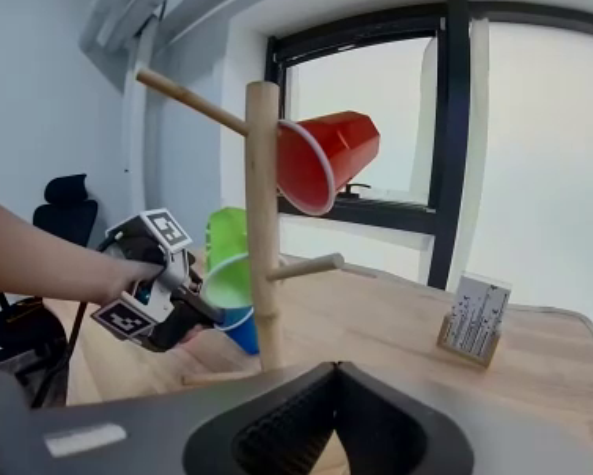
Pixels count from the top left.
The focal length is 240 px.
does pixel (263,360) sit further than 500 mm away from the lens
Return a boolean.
false
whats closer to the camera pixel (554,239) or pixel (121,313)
pixel (121,313)
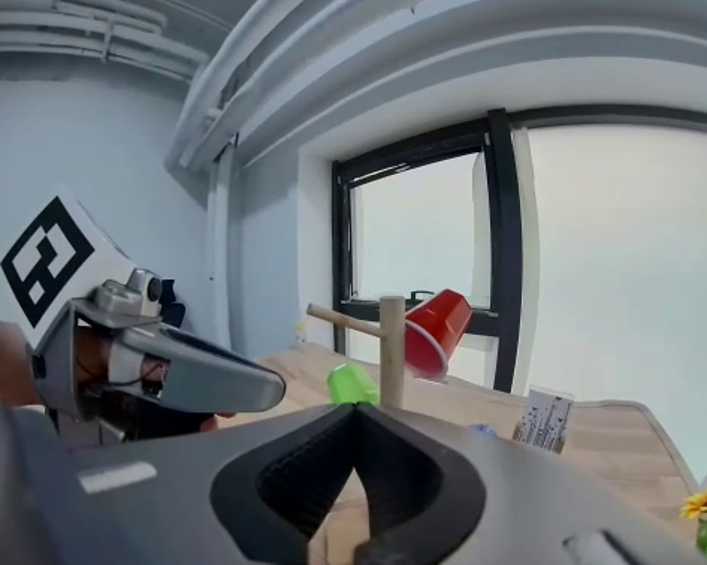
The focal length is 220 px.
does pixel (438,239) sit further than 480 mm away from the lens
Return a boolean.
true
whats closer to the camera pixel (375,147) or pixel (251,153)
pixel (375,147)
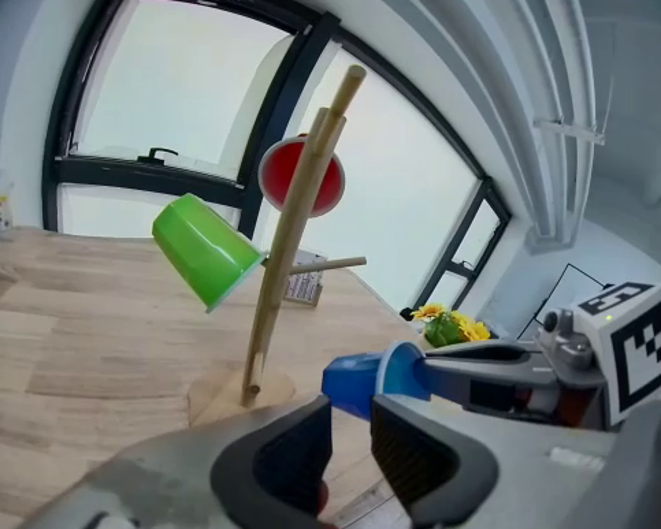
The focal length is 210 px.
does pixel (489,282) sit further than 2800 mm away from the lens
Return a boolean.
false
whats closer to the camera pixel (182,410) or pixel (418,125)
pixel (182,410)
